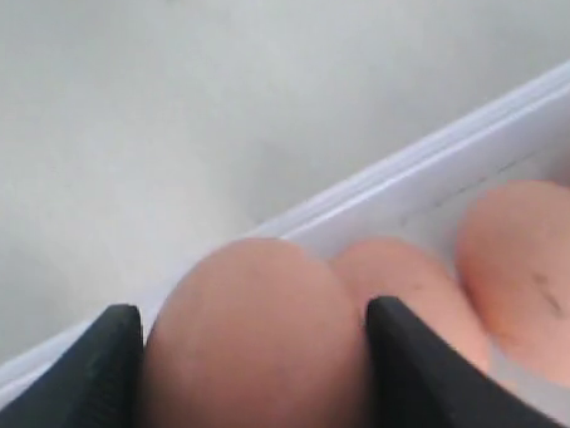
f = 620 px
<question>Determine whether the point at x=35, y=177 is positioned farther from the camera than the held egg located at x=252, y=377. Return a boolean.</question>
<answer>True</answer>
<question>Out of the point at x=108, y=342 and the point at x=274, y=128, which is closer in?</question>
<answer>point at x=108, y=342</answer>
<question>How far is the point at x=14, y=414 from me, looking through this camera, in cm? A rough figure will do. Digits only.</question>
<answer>8</answer>
